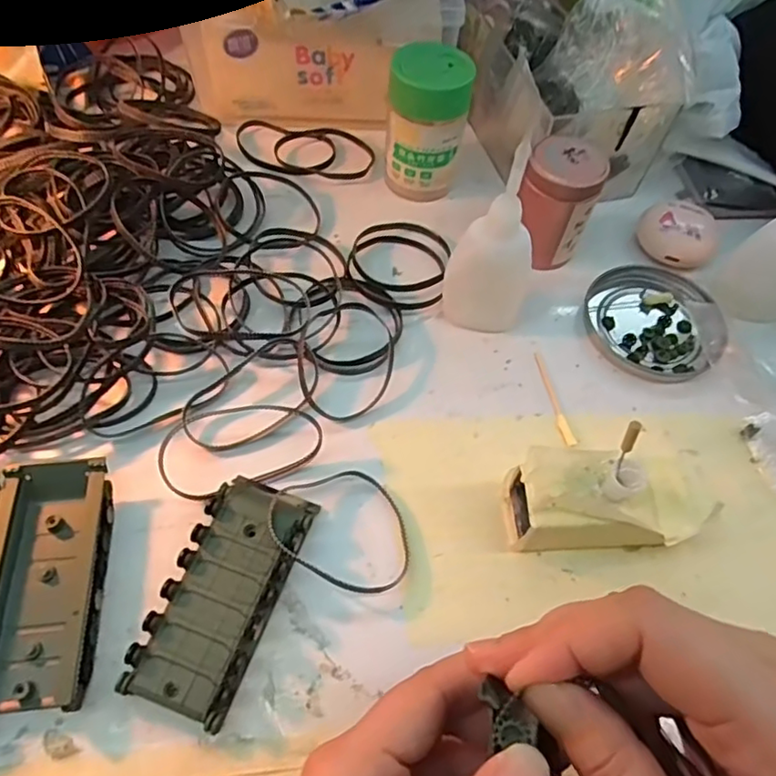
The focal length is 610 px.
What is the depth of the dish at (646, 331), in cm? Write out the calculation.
Edges: (584, 324), (726, 324)
True size ~ 8.2 cm
Size in pixels = 726 - 584 = 142 px
Depth = focal length * true size / size in pixels = 610 * 8.2 / 142 = 35.2 cm
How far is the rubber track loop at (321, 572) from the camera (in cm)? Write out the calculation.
Edges: (268, 530), (406, 530)
True size ~ 6.1 cm
Size in pixels = 406 - 268 = 138 px
Depth = focal length * true size / size in pixels = 610 * 6.1 / 138 = 27.0 cm
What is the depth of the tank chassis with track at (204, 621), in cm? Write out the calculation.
Edges: (266, 485), (166, 706)
True size ~ 10.2 cm
Size in pixels = sqrt((266 - 166)**2 + (706 - 485)**2) = 243 px
Depth = focal length * true size / size in pixels = 610 * 10.2 / 243 = 25.6 cm
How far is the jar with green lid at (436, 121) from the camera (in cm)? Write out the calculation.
Edges: (439, 42), (412, 200)
True size ~ 9.9 cm
Size in pixels = sqrt((439 - 412)**2 + (200 - 42)**2) = 160 px
Depth = focal length * true size / size in pixels = 610 * 9.9 / 160 = 37.7 cm
